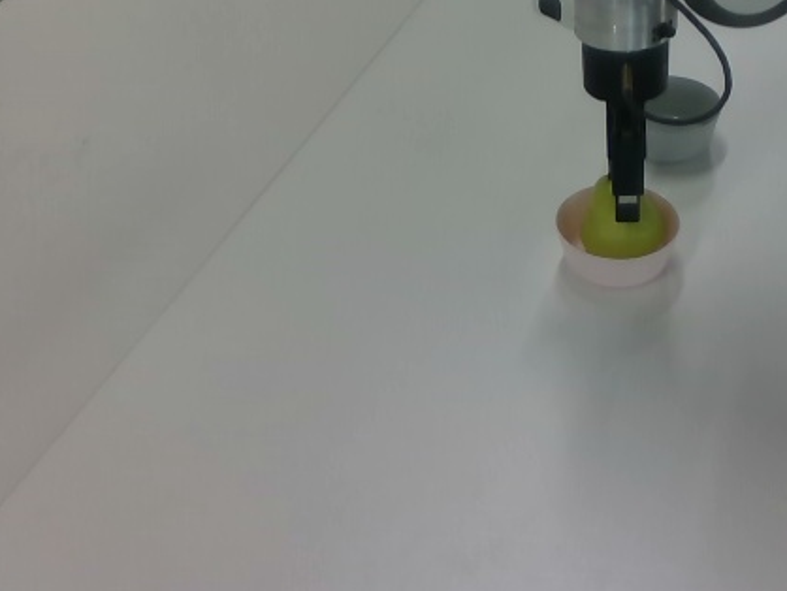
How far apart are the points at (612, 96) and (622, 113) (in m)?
0.018
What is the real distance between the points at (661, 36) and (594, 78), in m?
0.069
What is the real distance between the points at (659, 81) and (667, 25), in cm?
5.6
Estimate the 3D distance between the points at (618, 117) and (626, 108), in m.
0.011
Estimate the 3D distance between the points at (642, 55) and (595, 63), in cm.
4.0
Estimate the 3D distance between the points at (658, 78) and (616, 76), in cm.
3.7
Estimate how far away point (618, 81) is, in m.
0.960
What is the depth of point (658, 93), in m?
0.975
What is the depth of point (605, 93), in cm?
97.1
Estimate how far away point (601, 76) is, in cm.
96.4
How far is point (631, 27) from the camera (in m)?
0.924
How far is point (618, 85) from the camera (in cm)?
96.2
